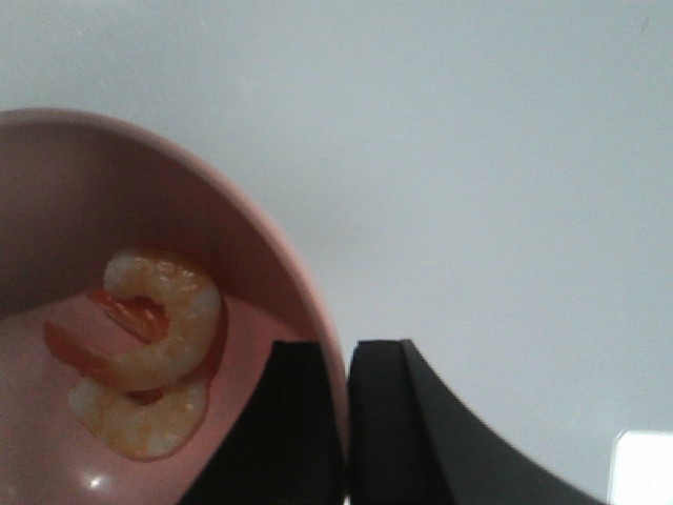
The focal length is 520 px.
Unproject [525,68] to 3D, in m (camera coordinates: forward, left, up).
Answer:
(0.251, -0.092, 0.082)

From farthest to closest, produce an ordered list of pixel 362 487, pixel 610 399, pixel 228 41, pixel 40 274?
pixel 610 399 > pixel 228 41 > pixel 40 274 > pixel 362 487

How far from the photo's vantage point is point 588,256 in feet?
0.83

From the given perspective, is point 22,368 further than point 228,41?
No

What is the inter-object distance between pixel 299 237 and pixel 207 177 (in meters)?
0.05

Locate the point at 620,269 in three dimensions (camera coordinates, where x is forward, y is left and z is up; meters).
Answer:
(0.256, -0.141, -0.014)

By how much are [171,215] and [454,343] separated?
0.15 metres

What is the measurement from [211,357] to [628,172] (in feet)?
0.72

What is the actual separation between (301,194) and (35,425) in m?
0.13

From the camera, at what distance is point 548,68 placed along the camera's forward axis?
0.25m

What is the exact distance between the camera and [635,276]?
25.7 centimetres

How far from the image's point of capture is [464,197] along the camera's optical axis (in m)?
0.24

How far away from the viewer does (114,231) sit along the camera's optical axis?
15.2 cm

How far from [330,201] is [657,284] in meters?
0.17

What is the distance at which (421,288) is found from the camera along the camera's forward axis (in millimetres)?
240

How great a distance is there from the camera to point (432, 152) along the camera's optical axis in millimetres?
243

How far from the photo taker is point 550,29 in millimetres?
253

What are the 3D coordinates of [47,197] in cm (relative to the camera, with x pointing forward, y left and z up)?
(13.9, 7.6, 1.1)

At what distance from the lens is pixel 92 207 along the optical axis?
144mm

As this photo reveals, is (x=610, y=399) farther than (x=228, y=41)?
Yes

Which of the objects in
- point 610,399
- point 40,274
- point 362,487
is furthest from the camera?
point 610,399

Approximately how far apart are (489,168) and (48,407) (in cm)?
20.2
